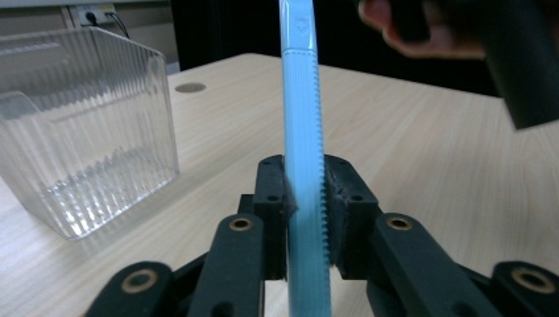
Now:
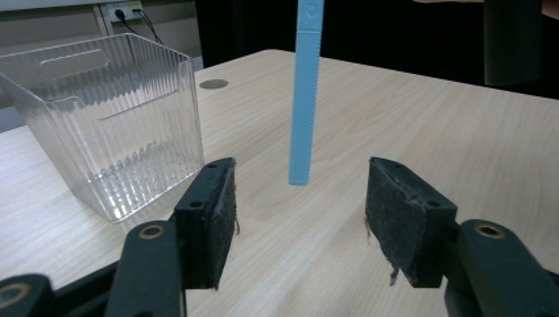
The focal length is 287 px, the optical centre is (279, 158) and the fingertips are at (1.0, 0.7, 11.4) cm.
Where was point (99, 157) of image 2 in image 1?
[55, 167]
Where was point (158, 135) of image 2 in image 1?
[126, 140]
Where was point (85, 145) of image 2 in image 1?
[36, 154]
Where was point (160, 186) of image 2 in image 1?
[128, 197]
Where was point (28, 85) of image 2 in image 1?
out of view
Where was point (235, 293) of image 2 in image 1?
out of view
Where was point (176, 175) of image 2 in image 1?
[146, 184]
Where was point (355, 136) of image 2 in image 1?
[340, 140]
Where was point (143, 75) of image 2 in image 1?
[109, 74]
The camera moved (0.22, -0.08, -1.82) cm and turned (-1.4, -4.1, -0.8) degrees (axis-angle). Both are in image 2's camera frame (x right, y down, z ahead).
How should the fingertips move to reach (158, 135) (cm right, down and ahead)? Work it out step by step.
Match in image 1: (126, 140)
Lens distortion: small
Without the rotation = (126, 140) rotated by (1.4, 4.1, 0.8) degrees = (151, 132)
Disparity in x = 151 - 158 = -7 px, too small to triangulate
Estimated depth ≈ 22.7 cm
Right of the camera = (x - centre x) · depth / focal length = (158 - 279) · 22.7 / 287 = -9.6 cm
Down from the camera = (y - centre y) · depth / focal length = (135 - 158) · 22.7 / 287 = -1.8 cm
Offset = (right, down, depth) - fingertips = (-9.6, -1.8, 22.7) - (1.0, 0.7, 11.4) = (-10.6, -2.5, 11.3) cm
Between the fingers? no
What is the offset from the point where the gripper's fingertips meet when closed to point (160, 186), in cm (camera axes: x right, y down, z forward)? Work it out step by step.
Match in image 1: (128, 197)
Lens distortion: small
Without the rotation = (128, 197) rotated by (1.4, 4.1, 0.8) degrees = (153, 187)
Disparity in x = 153 - 160 = -7 px, too small to triangulate
Estimated depth ≈ 24.7 cm
Right of the camera = (x - centre x) · depth / focal length = (160 - 279) · 24.7 / 287 = -10.2 cm
Down from the camera = (y - centre y) · depth / focal length = (186 - 158) · 24.7 / 287 = 2.4 cm
Offset = (right, down, depth) - fingertips = (-10.2, 2.4, 24.7) - (1.0, 0.7, 11.4) = (-11.2, 1.7, 13.3) cm
Between the fingers? no
